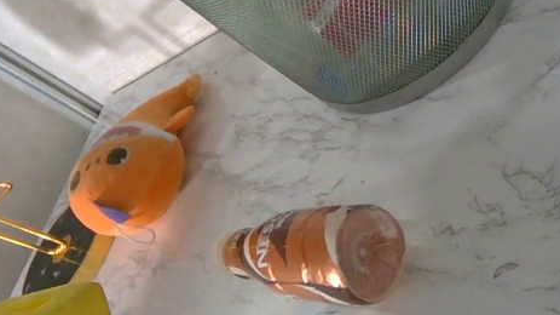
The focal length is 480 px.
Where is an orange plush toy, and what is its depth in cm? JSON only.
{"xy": [127, 177], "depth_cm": 44.1}
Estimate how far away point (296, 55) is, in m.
0.341
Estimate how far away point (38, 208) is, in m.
0.774
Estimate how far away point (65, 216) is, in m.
0.613
